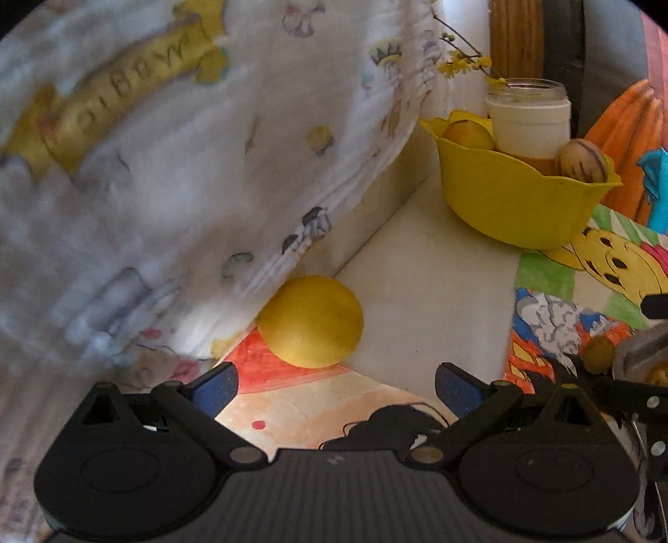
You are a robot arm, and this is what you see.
Which is closest to the camera between point (575, 461) and point (84, 390)?

point (575, 461)

Relative to the camera, is point (402, 118) farther off than point (352, 237)?

nope

distance camera point (439, 295)
Round it.

22 cm

camera distance: point (456, 267) less than point (201, 82)?

nope

How far is point (402, 118) from point (201, 82)? Round it.

19 cm

How far are point (456, 267) and point (84, 390) from each other? Round it.

26 cm

